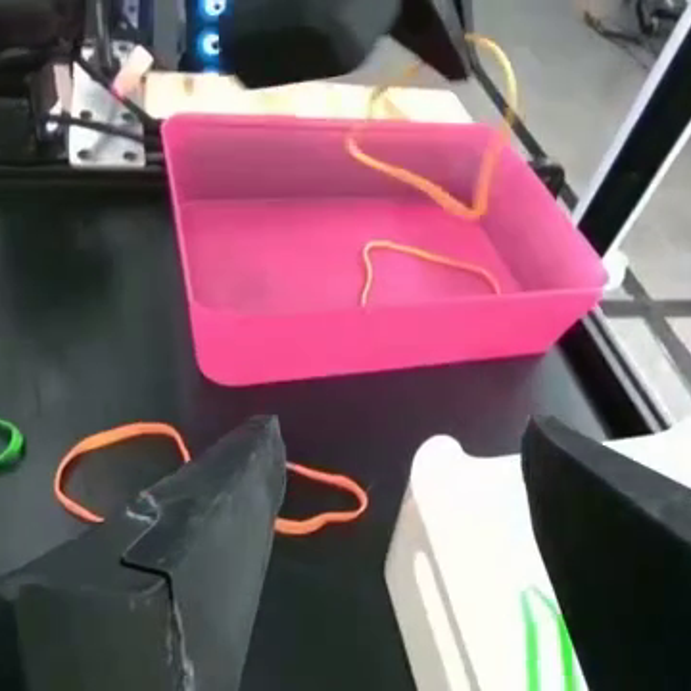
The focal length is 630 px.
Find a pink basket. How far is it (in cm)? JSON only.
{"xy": [283, 208], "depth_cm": 47.0}
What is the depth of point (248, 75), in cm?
22.6
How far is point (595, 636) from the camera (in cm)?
8.3
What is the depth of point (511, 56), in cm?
301.9
